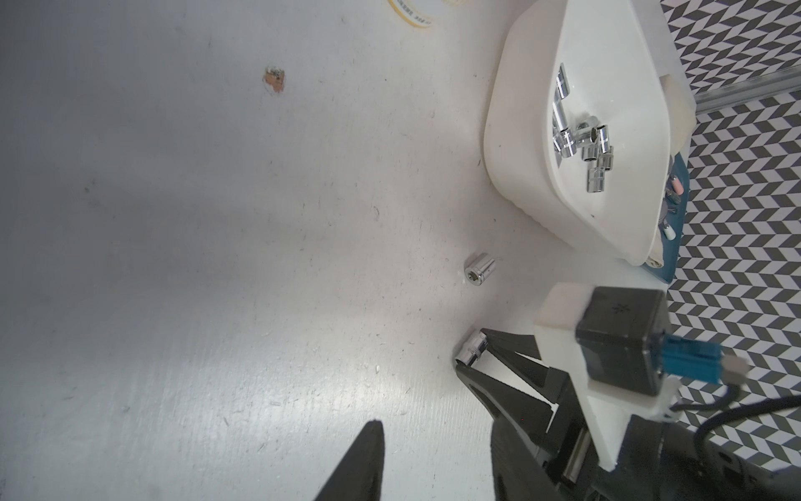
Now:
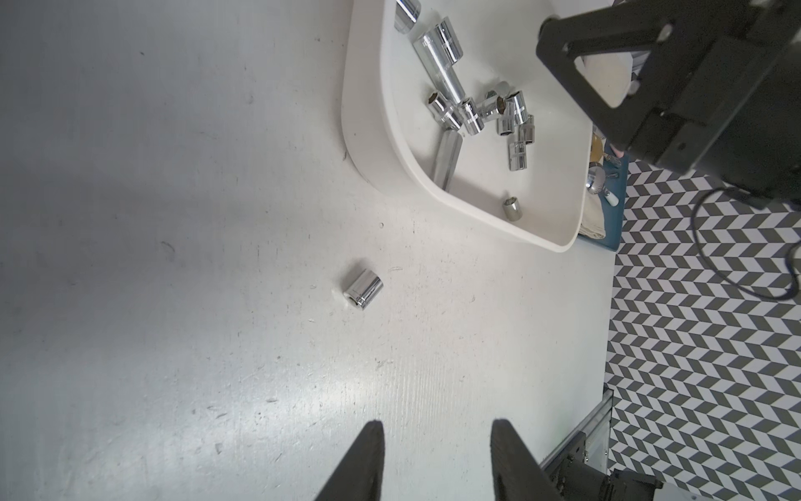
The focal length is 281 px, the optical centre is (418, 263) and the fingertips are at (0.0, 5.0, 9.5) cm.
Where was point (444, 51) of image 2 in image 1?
[557, 90]
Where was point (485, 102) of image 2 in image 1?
[579, 131]
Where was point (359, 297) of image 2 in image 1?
[480, 274]
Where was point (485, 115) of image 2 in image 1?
[578, 142]
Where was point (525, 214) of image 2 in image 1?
[600, 232]
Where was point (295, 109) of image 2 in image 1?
[456, 124]
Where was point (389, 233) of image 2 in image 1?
[498, 228]
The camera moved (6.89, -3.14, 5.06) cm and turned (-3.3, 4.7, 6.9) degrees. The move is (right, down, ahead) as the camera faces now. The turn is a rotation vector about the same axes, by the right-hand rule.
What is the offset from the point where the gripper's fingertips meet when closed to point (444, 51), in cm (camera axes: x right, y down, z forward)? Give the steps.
In image 1: (557, 90)
Lens distortion: small
Corrected for the turn = (557, 90) rotated by (3.3, -4.7, -6.9) degrees = (512, 59)
Shift in x = 512 - 444 = 68 px
Pixels from centre = 512 - 418 = 94 px
Depth = (focal length · move right - pixels from centre · move ahead) / shift = (281 · 6.89 - 94 · 5.06) / 68 = (1936.09 - 475.64) / 68 = 1460.45 / 68 = 21.5 cm
Right of the camera ≈ 2.0 cm
Down from the camera ≈ -15.3 cm
From the fingertips = (right, down, depth) - fingertips = (2.0, -15.3, 21.5) - (0.0, 5.0, 9.5) = (2.0, -20.3, 12.0) cm
Would the fingertips close on that exact spot? no
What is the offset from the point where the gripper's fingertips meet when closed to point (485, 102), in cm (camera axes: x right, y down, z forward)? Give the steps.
In image 1: (579, 131)
Lens distortion: small
Corrected for the turn = (579, 131) rotated by (3.3, -4.7, -6.9) degrees = (537, 99)
Shift in x = 537 - 485 = 52 px
Pixels from centre = 537 - 418 = 119 px
Depth = (focal length · move right - pixels from centre · move ahead) / shift = (281 · 6.89 - 119 · 5.06) / 52 = (1936.09 - 602.14) / 52 = 1333.95 / 52 = 25.7 cm
Right of the camera ≈ 6.2 cm
Down from the camera ≈ -13.9 cm
From the fingertips = (right, down, depth) - fingertips = (6.2, -13.9, 25.7) - (0.0, 5.0, 9.5) = (6.2, -18.9, 16.2) cm
Would the fingertips close on that exact spot? no
